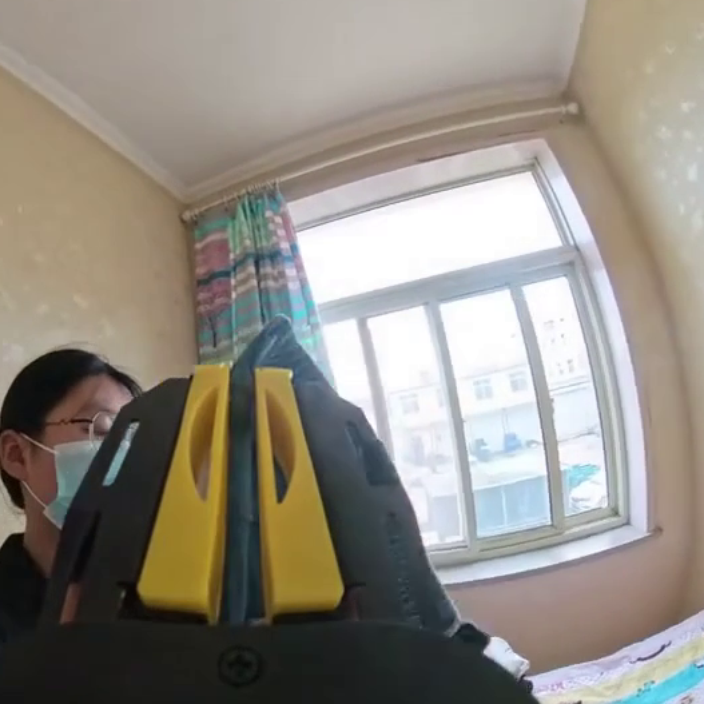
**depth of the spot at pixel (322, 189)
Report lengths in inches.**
Somewhere near 78.6 inches.

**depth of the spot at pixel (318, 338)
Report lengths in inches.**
Somewhere near 73.5 inches.

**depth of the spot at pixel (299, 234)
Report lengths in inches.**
Somewhere near 90.6 inches.

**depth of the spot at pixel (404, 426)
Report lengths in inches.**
Somewhere near 79.8 inches.

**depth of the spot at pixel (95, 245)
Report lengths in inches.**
Somewhere near 48.2 inches.

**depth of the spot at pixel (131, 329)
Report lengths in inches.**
Somewhere near 54.2 inches.

